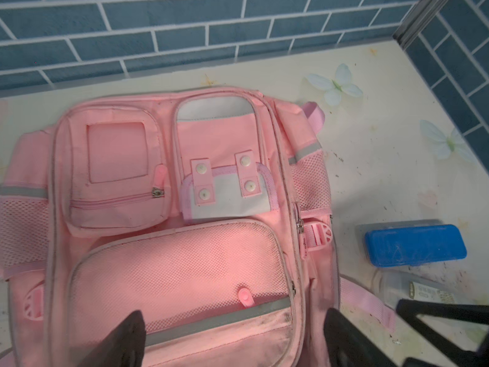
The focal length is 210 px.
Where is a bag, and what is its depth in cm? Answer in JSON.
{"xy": [160, 209], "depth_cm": 24.9}
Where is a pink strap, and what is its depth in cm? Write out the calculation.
Location: (311, 108)
Edge pixels: (308, 102), (321, 128)
Size in pixels = sqrt((321 - 308)^2 + (128 - 102)^2) = 29 px
Actual size ≈ 4.5 cm
Depth = focal length * actual size / size in pixels = 210 * 4.5 / 29 = 32.6 cm
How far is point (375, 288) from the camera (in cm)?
29.6
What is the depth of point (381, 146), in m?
0.380
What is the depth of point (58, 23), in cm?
29.1
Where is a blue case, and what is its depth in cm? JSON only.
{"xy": [411, 245], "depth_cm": 30.8}
